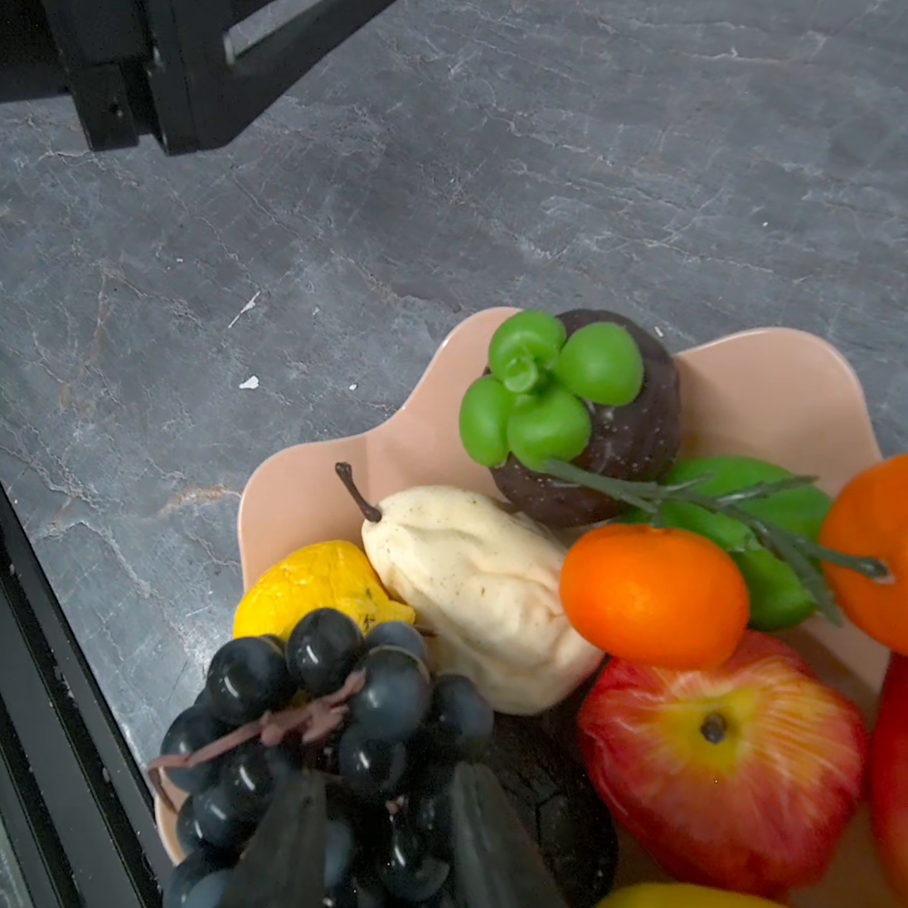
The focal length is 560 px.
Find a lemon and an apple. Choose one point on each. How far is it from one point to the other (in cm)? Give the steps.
Lemon: at (304, 588), depth ~ 16.9 cm
Apple: at (719, 760), depth ~ 13.8 cm
Offset across the image ~ 11.3 cm
Depth offset = 16.9 - 13.8 = 3.1 cm
Straight-line distance = sqrt(offset across the image**2 + depth offset**2) = sqrt(11.3**2 + 3.1**2) = 11.7 cm
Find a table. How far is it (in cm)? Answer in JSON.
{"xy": [640, 157], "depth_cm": 28.6}
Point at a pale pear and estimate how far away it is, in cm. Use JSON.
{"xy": [476, 588], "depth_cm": 15.9}
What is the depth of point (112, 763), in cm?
24.1
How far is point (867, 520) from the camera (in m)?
0.127
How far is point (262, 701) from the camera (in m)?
0.114
